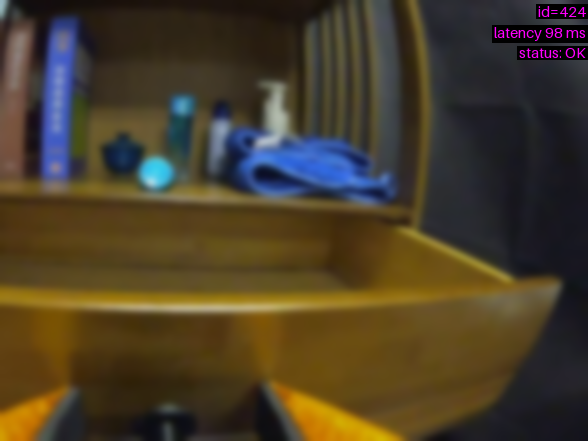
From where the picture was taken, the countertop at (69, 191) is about 288 millimeters away.
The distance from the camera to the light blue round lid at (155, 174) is 351 millimeters.
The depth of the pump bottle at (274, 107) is 582 millimeters.
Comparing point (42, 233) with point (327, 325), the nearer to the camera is point (327, 325).
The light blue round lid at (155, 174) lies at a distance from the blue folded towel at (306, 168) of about 154 millimeters.
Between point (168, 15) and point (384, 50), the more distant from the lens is point (384, 50).
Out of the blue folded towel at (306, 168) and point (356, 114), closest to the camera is the blue folded towel at (306, 168).
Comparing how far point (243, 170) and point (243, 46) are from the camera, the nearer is point (243, 170).
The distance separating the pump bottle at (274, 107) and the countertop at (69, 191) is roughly 384 millimeters.
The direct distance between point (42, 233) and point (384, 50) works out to 1054 millimeters.
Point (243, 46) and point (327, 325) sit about 653 millimeters from each other.
